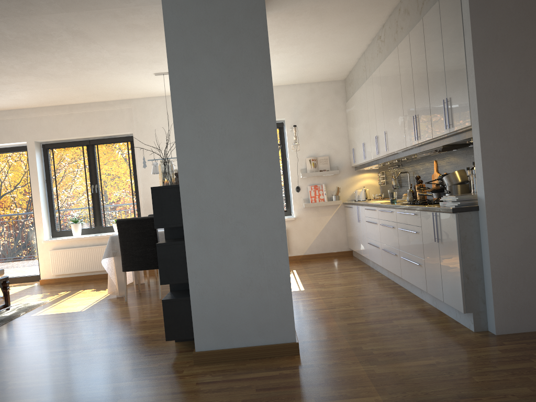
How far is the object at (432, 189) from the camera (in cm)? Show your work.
Endpoints: (425, 190), (440, 189)
Physical span ~ 13.9 cm
Apparent span = sqrt((440 - 425)**2 + (190 - 189)**2) = 15 px
Focal length ~ 460 px
Depth = focal length * physical span / apparent span = 460 * 13.9 / 15 = 426.3 cm
